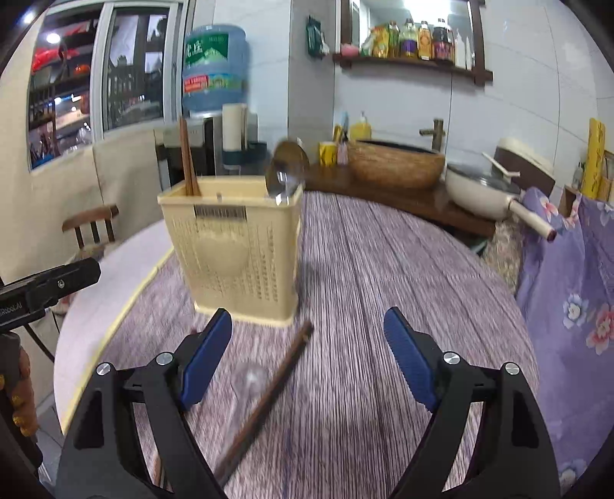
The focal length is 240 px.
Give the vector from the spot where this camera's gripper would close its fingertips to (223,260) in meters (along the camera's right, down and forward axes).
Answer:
(-0.084, -0.024, 0.093)

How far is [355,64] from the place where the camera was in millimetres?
895

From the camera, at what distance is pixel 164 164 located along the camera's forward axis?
0.88m

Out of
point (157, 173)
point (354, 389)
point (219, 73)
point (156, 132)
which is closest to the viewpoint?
point (354, 389)

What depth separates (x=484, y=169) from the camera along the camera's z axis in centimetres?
81.6

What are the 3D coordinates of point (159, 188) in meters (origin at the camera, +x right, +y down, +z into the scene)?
(-0.677, -0.271, 0.902)

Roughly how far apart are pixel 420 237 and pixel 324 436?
427mm

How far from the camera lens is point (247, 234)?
0.20 m

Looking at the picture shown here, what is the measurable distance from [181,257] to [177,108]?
1.03 m

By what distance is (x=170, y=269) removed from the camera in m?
0.35

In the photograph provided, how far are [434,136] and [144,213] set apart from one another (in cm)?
131.1

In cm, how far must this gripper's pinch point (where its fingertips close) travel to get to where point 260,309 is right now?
14.4

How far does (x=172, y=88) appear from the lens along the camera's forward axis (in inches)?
30.57

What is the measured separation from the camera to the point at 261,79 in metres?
0.78

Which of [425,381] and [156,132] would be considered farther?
[156,132]

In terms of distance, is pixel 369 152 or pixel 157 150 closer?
pixel 369 152

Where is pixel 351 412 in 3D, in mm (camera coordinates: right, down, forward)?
(40, 151, 175)

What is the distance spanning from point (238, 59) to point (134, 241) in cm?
78.2

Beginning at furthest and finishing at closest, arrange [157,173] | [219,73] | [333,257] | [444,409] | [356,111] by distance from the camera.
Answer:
[356,111]
[157,173]
[219,73]
[333,257]
[444,409]

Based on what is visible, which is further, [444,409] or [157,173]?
[157,173]

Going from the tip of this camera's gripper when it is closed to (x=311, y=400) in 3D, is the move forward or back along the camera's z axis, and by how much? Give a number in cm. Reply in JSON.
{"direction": "forward", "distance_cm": 5.9}

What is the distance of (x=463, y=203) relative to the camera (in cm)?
60.1

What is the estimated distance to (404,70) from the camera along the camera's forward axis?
2.616ft

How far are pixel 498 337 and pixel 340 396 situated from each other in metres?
0.24

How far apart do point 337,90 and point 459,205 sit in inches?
33.12

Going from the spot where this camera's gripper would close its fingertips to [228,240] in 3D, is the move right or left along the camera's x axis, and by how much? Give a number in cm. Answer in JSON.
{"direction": "left", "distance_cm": 7.3}

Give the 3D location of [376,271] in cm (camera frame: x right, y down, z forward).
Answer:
(10.9, 3.7, 36.3)
